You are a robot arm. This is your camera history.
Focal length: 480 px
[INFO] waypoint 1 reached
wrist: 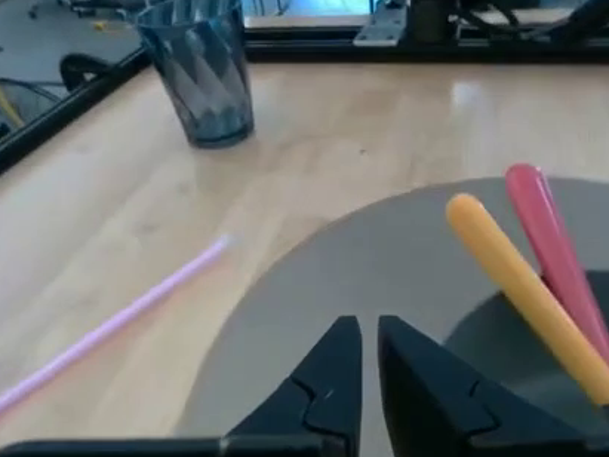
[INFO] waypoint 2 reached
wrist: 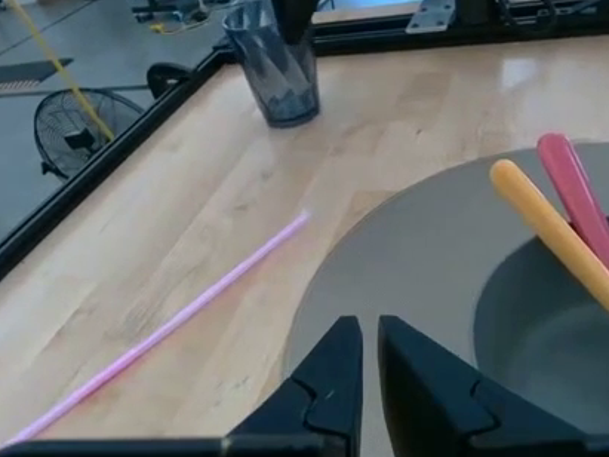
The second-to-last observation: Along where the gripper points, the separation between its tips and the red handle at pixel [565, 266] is 8 centimeters.
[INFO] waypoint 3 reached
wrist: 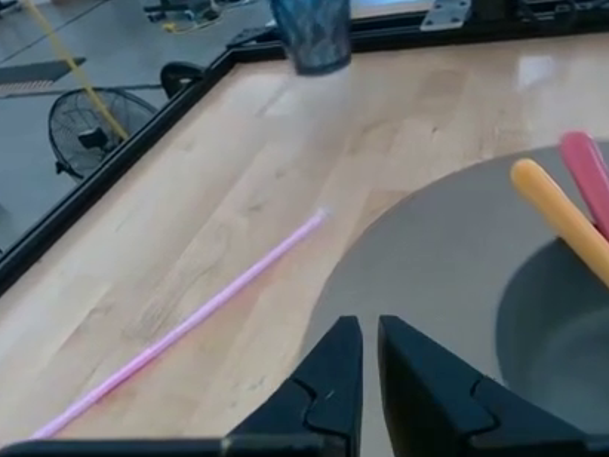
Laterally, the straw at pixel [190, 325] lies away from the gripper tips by 10 centimeters left.
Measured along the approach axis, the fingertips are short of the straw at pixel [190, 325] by 21 centimeters.
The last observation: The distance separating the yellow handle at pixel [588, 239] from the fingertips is 17 centimeters.
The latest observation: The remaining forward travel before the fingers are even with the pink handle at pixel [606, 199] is 13 centimeters.
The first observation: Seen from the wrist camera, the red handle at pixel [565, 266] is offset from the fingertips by 9 centimeters right.
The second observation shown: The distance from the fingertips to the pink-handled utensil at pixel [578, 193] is 19 centimeters.
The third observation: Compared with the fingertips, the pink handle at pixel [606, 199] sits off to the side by 13 centimeters right.
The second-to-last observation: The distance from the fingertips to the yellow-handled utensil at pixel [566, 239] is 17 centimeters.
